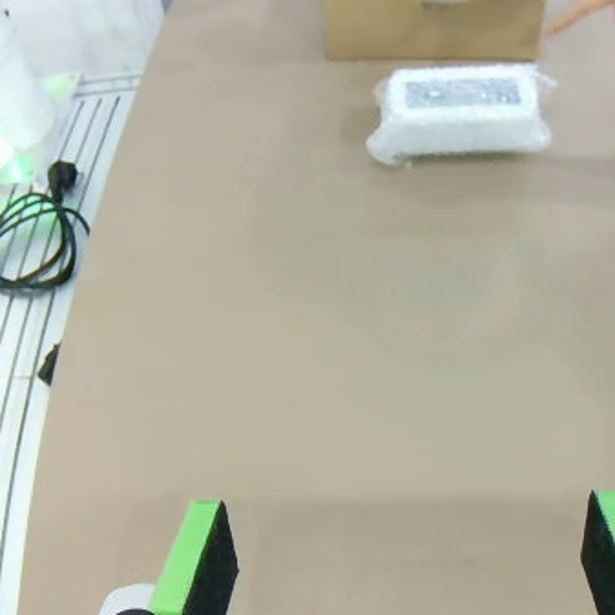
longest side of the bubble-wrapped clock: 6.0 inches.
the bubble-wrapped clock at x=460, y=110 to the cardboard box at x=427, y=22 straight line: 6.1 inches.
